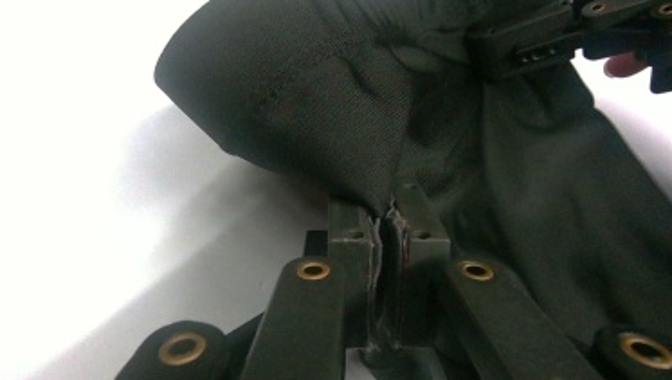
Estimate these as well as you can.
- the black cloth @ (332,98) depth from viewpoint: 4.0 inches
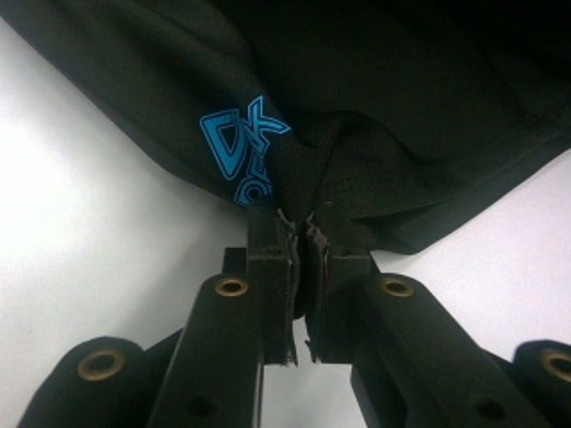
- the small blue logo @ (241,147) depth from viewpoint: 4.9 inches
